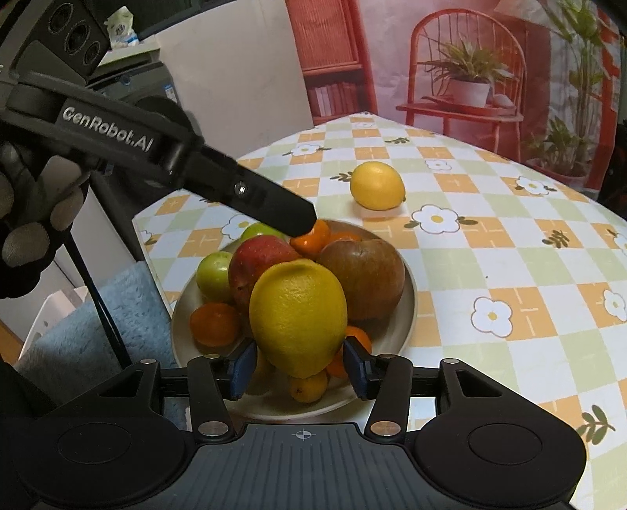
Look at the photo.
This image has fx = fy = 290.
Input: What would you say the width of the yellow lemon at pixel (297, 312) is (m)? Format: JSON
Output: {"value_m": 0.047}
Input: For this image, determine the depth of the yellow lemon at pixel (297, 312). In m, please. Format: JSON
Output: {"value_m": 0.126}
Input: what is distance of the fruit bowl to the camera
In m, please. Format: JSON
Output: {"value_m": 0.176}
